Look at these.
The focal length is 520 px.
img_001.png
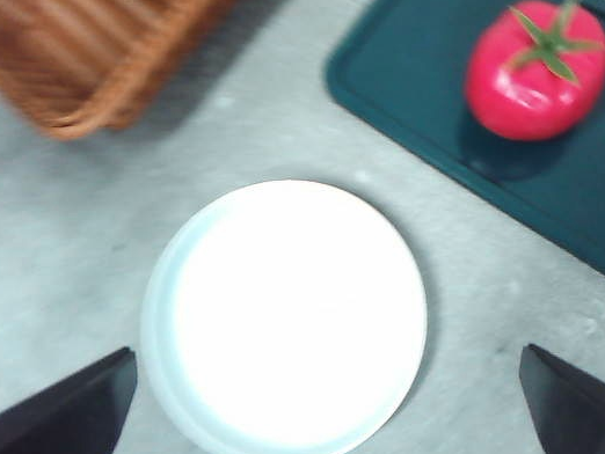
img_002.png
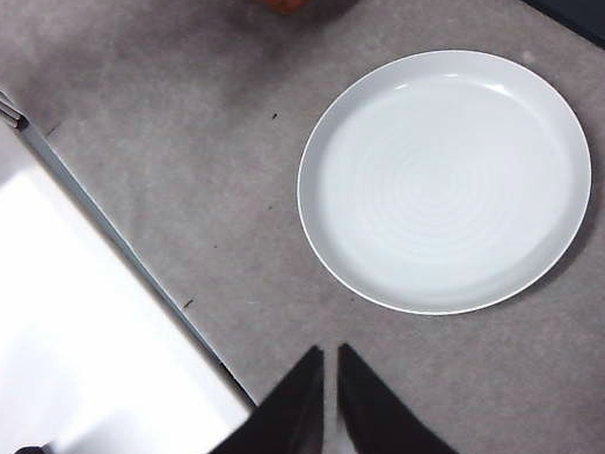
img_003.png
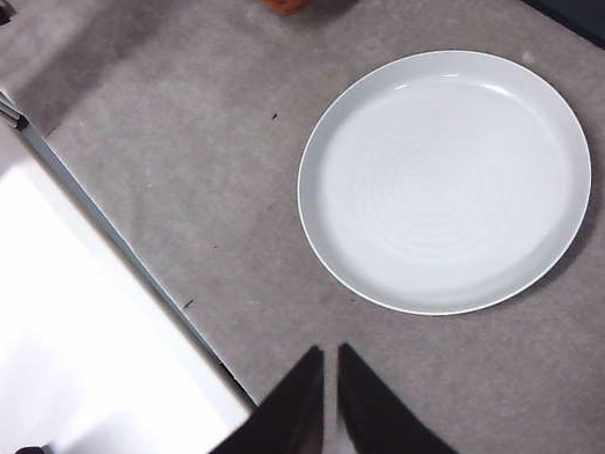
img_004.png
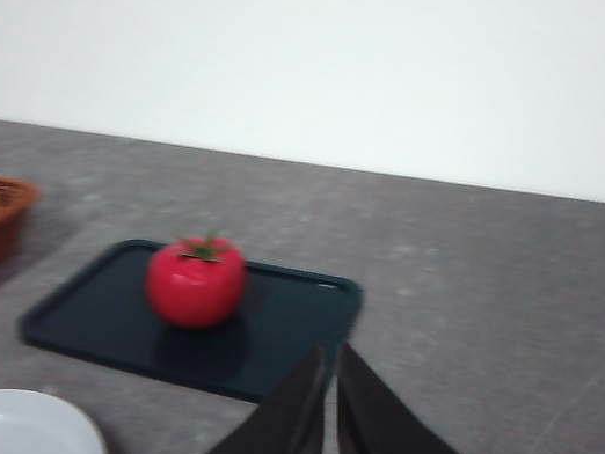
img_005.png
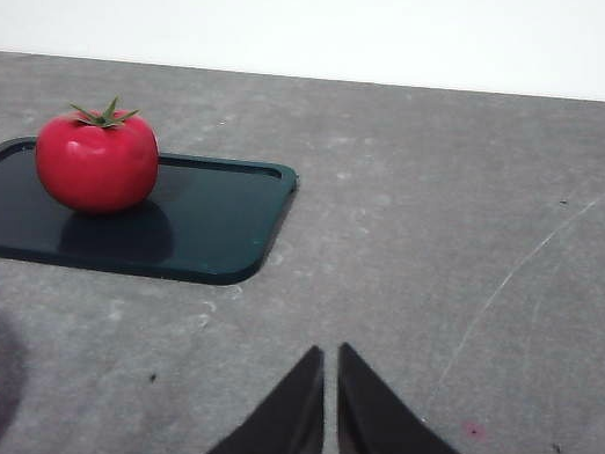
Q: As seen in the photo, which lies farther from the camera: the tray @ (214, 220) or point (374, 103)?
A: Point (374, 103) is further.
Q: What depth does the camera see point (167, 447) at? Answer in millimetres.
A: Somewhere near 231 mm.
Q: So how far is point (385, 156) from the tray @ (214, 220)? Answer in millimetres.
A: It's about 190 mm.
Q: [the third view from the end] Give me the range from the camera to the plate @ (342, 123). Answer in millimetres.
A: Estimated at 380 mm.
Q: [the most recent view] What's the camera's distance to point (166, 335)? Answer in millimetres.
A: The depth is 290 mm.
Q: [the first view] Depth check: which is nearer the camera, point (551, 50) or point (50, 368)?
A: Point (551, 50), by the look of it.
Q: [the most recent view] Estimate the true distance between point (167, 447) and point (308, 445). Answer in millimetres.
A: 161 mm
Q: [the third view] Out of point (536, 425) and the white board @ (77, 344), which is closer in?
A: The closer one is point (536, 425).
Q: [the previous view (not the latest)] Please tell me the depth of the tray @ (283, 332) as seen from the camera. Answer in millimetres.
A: The tray @ (283, 332) sits about 440 mm away.
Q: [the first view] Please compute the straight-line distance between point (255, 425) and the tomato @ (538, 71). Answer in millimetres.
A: It comes to 274 mm.
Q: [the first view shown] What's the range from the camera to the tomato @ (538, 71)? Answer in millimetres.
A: Roughly 288 mm.
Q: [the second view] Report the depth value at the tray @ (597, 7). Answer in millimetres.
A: 352 mm, roughly.
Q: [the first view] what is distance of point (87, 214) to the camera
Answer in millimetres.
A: About 410 mm from the camera.
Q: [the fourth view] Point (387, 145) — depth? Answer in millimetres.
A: I'd estimate 728 mm.
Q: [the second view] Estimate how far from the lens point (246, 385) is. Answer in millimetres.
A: 347 mm or so.
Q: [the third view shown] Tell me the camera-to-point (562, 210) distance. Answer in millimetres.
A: Roughly 312 mm.
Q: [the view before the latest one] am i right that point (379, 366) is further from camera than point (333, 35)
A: Nope
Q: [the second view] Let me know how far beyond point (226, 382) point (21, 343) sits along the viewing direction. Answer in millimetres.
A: About 58 mm.
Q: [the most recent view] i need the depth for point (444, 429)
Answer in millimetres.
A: Close to 238 mm.
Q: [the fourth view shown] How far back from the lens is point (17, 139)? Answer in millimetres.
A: 842 mm.
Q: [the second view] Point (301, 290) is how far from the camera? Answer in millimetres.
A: Roughly 357 mm from the viewpoint.
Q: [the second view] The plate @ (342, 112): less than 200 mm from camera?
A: Nope
